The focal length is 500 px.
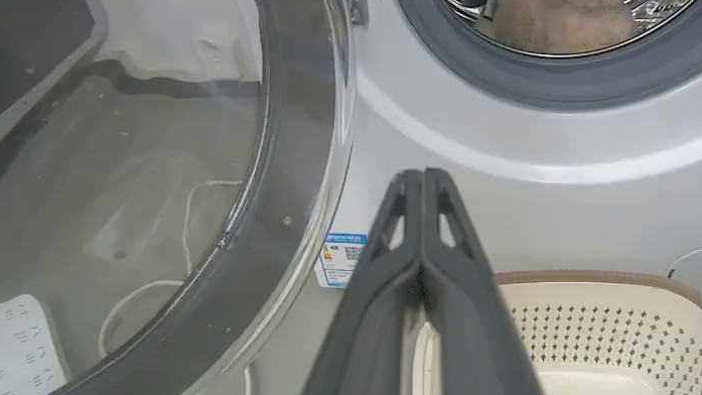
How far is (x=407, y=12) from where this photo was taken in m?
0.423

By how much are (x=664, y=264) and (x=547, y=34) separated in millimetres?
313

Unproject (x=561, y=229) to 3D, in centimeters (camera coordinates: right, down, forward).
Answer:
(23.7, 3.8, 53.4)

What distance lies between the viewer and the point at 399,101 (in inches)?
19.22

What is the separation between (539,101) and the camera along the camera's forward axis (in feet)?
1.489

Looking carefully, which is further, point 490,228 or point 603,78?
point 490,228

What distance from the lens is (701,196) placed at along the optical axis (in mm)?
460

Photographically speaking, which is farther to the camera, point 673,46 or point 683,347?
point 683,347

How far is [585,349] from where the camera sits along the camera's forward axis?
0.559m

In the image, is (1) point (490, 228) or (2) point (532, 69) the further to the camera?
(1) point (490, 228)

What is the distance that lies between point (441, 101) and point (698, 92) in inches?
9.58

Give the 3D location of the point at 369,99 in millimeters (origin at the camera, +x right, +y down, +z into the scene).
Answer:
(17, -96, 477)

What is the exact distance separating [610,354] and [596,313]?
0.219ft

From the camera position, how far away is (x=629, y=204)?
1.601ft

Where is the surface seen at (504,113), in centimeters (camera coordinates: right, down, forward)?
(15.2, -8.3, 47.0)

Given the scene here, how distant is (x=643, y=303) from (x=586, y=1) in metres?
0.342

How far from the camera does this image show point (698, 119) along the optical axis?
42.0 cm

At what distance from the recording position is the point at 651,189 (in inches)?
18.46

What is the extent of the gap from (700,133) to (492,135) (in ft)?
0.670

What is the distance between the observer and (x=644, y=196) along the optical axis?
47.6cm

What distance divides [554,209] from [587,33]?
8.41 inches
